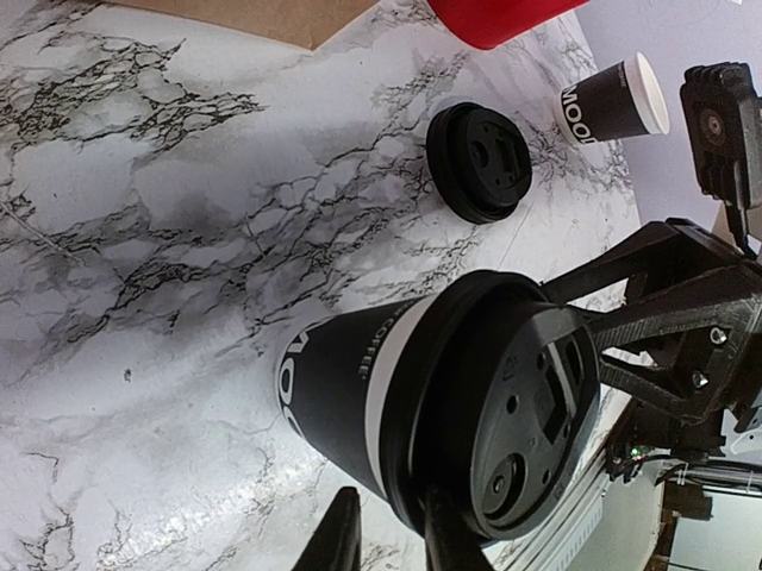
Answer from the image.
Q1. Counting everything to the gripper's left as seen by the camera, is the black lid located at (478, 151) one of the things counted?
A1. No

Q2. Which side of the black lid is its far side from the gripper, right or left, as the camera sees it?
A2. Right

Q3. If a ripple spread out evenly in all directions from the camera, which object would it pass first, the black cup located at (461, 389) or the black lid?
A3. The black cup

